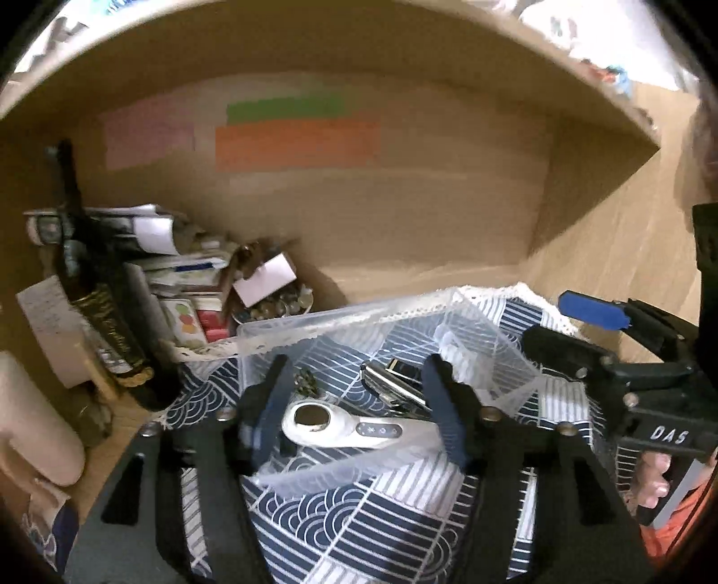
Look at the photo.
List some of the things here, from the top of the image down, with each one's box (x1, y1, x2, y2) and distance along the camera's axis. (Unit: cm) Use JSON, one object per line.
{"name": "green sticky note", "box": [227, 93, 347, 125], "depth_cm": 27.4}
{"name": "orange sticky note", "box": [215, 119, 379, 172], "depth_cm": 28.8}
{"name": "white paper card", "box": [233, 253, 297, 308], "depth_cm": 30.7}
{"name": "clear plastic bin", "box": [236, 288, 539, 498], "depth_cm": 33.7}
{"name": "white handheld device", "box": [282, 399, 442, 449], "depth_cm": 21.0}

